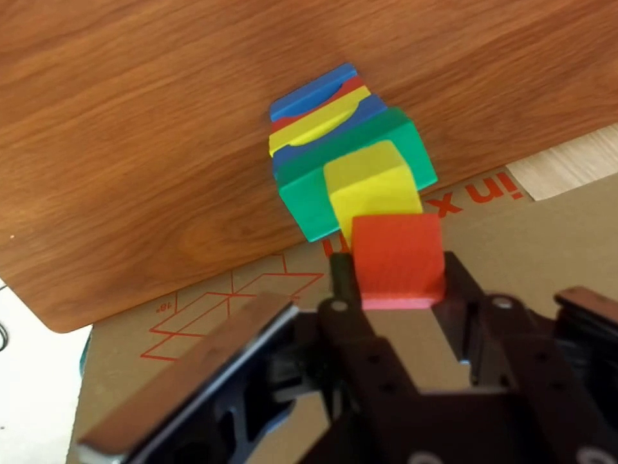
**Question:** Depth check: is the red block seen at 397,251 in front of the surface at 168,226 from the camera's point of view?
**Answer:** yep

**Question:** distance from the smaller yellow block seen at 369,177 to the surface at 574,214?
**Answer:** 235mm

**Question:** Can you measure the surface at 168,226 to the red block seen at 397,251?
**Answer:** 248mm

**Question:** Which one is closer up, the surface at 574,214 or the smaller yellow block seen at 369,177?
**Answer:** the smaller yellow block seen at 369,177

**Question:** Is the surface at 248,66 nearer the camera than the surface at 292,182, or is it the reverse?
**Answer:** the surface at 292,182

